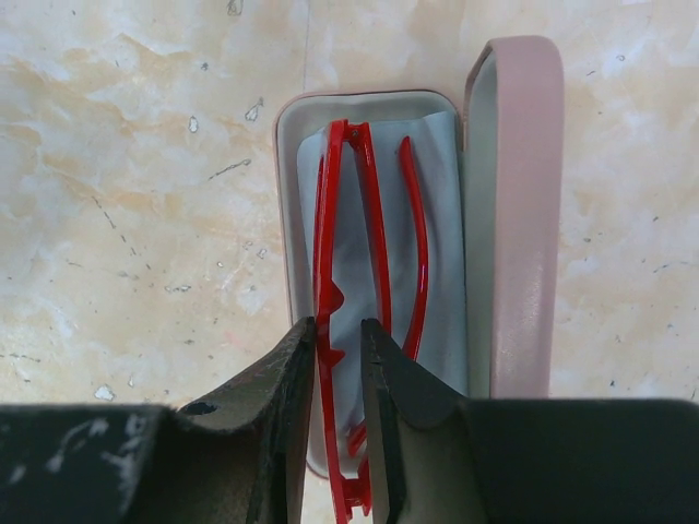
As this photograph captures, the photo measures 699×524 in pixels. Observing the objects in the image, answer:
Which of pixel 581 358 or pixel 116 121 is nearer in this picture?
pixel 116 121

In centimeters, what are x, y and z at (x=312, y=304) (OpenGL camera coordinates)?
(-1.6, -1.7, -18.4)

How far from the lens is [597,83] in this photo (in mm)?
165

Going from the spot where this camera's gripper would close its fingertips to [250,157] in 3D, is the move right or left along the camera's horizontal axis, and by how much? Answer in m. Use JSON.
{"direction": "left", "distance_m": 0.036}

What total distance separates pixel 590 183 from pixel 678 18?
66mm

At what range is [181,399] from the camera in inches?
7.78

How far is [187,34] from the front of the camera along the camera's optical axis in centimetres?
16.2

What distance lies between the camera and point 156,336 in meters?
0.191

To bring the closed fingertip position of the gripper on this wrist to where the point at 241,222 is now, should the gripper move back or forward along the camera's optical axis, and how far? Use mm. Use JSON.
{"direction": "forward", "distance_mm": 30}

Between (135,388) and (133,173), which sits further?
(135,388)

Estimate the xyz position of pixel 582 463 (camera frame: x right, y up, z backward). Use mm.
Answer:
(17, -15, -31)

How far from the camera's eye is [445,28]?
161 millimetres

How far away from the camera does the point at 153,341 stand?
19.1cm

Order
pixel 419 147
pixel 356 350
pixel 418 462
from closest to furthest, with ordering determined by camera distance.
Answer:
pixel 418 462 < pixel 419 147 < pixel 356 350

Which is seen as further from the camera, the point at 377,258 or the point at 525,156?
the point at 377,258

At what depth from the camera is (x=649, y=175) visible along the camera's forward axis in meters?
0.173

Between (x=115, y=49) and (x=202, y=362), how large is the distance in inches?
5.25

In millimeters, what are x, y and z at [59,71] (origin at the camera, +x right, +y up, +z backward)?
(-114, 76, -166)

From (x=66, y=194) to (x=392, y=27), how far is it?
14.9 centimetres

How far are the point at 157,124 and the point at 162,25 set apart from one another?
37 millimetres

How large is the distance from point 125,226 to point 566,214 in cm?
18.5

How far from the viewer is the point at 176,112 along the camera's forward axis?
0.169m

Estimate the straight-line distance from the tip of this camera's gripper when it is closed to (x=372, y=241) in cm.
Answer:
3.4

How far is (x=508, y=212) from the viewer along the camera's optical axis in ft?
0.311

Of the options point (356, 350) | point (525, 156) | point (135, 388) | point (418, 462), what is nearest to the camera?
point (418, 462)

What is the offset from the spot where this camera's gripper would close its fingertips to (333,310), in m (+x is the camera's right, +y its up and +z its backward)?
(-0.002, 0.003, -0.014)

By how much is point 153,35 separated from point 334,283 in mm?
118
